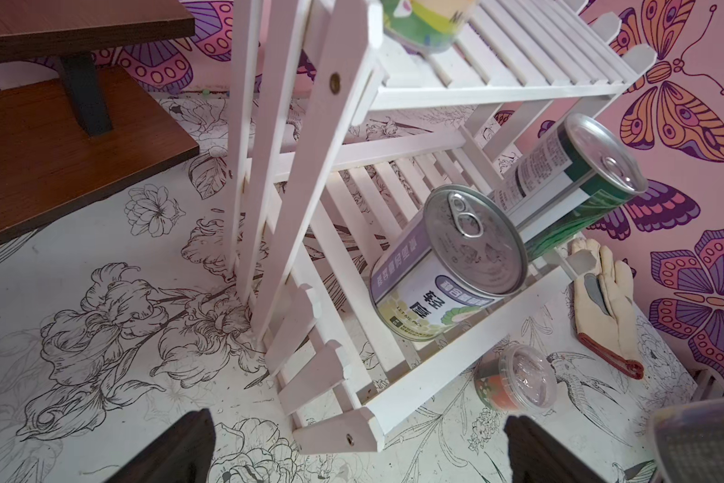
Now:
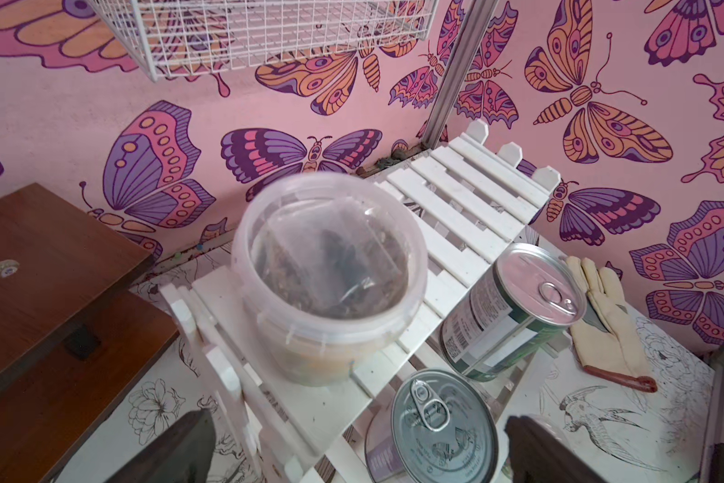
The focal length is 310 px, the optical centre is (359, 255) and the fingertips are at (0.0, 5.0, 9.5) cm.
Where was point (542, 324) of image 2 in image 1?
[600, 182]
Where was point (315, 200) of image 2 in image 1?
out of view
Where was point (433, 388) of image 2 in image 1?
[471, 205]
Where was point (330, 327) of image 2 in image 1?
out of view
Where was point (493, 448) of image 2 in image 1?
[519, 275]
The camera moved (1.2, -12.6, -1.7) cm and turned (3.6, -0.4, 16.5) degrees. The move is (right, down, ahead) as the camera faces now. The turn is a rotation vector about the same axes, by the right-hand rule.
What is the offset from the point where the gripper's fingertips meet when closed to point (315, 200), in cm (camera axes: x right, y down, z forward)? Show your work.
Match in image 1: out of view, so can't triangulate
Depth by eye ~ 12.0 cm
Right of the camera = (x - centre x) * depth / focal length = (315 - 359) * 12.0 / 310 = -1.7 cm
Down from the camera = (y - centre y) * depth / focal length = (200 - 255) * 12.0 / 310 = -2.1 cm
From the fingertips = (right, down, depth) - fingertips = (-1.7, -2.1, 12.0) - (0.0, 5.0, 9.5) = (-1.7, -7.1, 2.5) cm
Would the fingertips close on that exact spot? no
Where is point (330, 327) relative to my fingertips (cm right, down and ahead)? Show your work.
Match in image 1: out of view, so can't triangulate
Depth by eye ~ 8.9 cm
Right of the camera ~ -0.9 cm
Down from the camera ~ 1.9 cm
From the fingertips = (right, down, depth) - fingertips = (-0.9, 1.9, 8.9) - (0.0, 5.0, 9.5) = (-0.9, -3.1, -0.6) cm
Would the fingertips close on that exact spot? no
